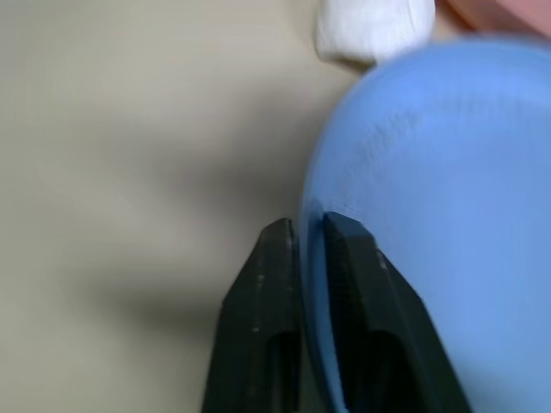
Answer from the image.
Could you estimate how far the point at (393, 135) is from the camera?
128 mm from the camera.
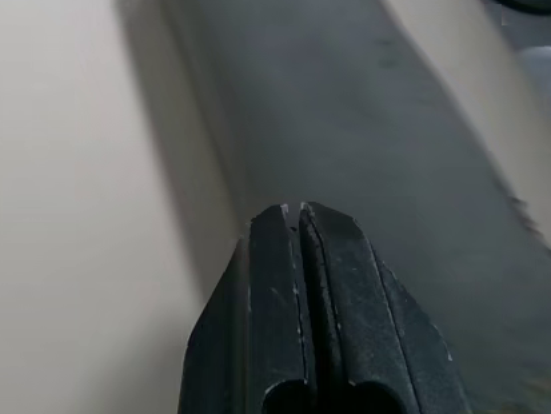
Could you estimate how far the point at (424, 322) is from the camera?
69 mm from the camera.
